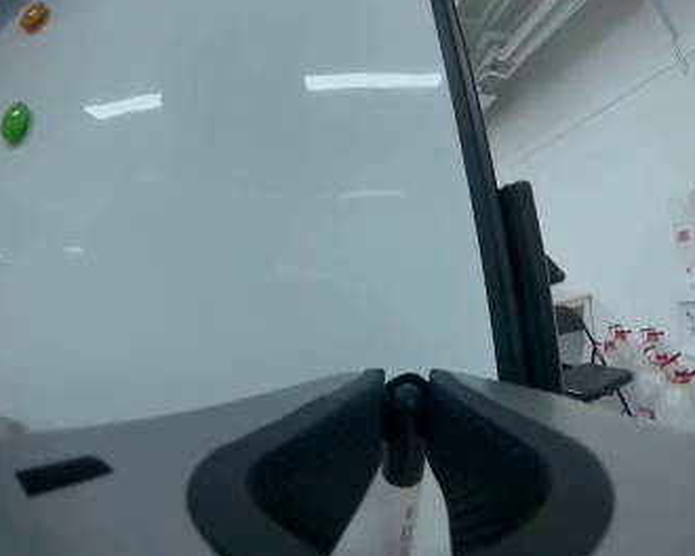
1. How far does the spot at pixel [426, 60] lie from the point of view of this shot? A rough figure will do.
0.2 m
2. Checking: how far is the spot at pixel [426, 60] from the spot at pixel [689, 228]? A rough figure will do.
2.3 m
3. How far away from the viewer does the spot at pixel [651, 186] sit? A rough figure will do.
1.5 m
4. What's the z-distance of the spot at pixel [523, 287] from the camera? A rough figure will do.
0.2 m
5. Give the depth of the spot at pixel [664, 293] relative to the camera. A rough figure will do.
1.5 m
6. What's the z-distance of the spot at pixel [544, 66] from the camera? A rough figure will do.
2.2 m
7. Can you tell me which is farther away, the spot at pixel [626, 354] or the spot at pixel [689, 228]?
the spot at pixel [626, 354]
